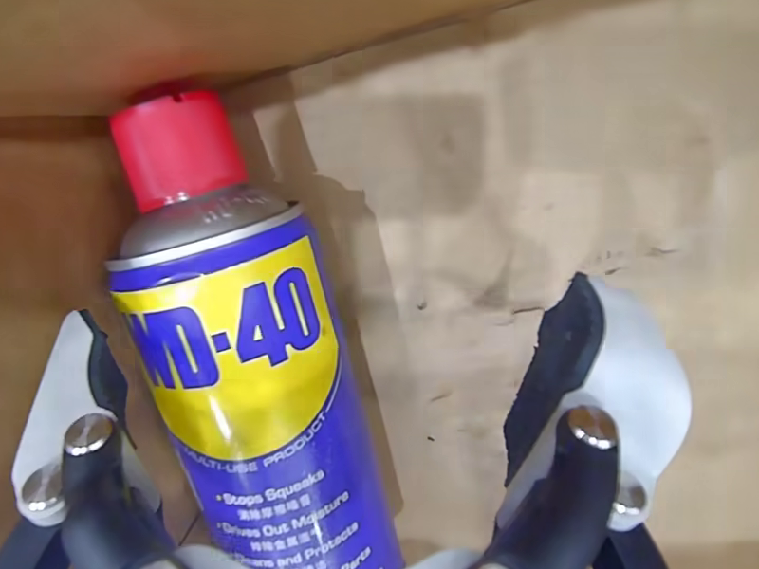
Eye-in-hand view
Input: What would you say the width of the red cap is? Give it in cm. Leave out the unit.
Output: 3.0
Input: If I'm looking through this camera, how far away is the red cap? Give it in cm. Leave out the unit.
Output: 11.9
Input: The spray can is how far from the camera? Give it in cm. Leave out the unit.
Output: 11.2
